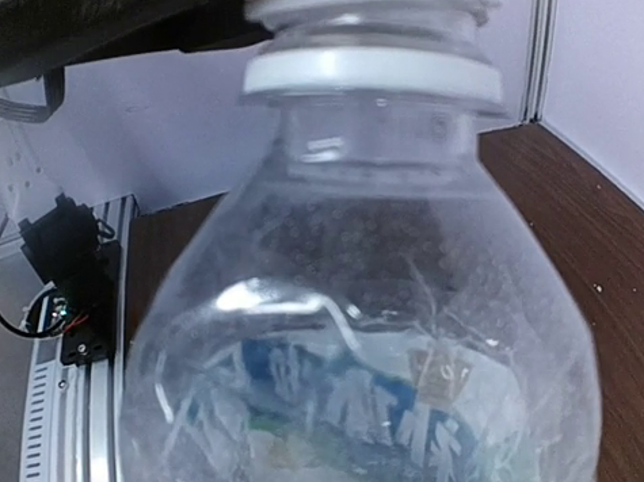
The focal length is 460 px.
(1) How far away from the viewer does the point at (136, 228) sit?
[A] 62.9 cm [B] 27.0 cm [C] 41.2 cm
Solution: A
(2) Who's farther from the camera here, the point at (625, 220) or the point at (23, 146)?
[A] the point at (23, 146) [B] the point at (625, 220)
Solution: B
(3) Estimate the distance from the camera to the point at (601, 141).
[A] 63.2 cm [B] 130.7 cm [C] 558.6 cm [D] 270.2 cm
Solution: A
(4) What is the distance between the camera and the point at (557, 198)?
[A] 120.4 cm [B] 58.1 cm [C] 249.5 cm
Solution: B
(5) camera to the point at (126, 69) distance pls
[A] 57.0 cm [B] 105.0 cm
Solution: A
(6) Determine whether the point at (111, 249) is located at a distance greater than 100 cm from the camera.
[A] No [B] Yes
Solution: A
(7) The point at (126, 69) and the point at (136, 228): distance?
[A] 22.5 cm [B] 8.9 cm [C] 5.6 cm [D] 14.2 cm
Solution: A
